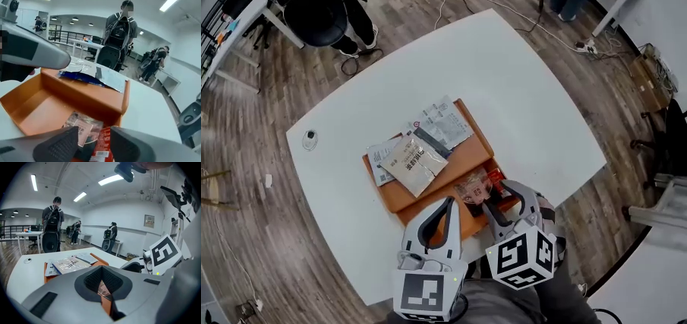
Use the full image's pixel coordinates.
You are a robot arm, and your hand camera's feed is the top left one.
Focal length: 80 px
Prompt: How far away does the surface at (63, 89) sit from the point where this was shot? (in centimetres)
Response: Estimated at 17.2 centimetres.

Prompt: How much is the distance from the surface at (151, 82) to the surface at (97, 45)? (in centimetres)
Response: I get 274.3 centimetres.

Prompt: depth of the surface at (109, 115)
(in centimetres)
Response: Looks like 15.5 centimetres.

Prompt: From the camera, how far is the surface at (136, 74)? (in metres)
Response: I'd estimate 3.409 metres.

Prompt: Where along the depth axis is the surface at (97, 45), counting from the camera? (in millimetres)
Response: About 2051 millimetres.

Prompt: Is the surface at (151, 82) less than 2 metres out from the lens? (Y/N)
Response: N

